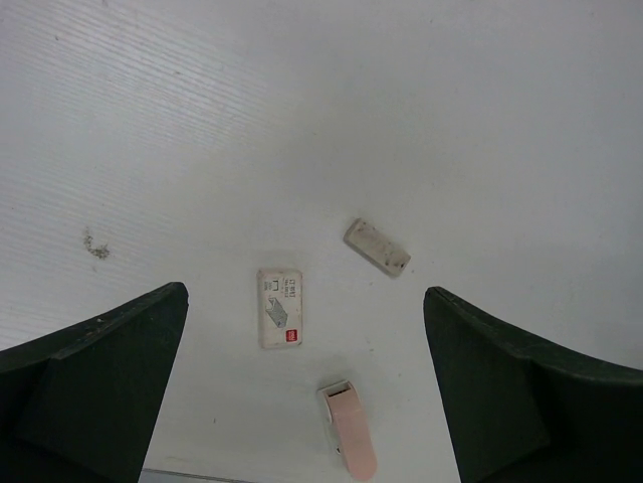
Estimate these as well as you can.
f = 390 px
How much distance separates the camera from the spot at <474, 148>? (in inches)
13.2 inches
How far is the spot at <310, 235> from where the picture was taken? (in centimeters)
29.7 centimeters
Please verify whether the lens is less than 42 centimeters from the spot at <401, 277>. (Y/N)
Y
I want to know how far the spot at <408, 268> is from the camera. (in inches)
12.8 inches
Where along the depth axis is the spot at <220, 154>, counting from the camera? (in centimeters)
27.4 centimeters
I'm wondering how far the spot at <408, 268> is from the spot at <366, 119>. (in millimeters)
124 millimeters
